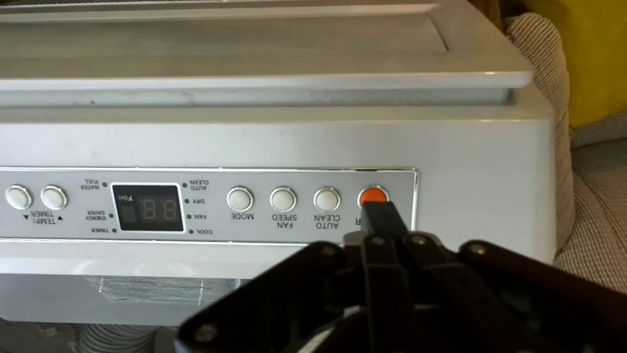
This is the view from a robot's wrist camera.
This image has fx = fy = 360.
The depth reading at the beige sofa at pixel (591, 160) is 58.3 centimeters.
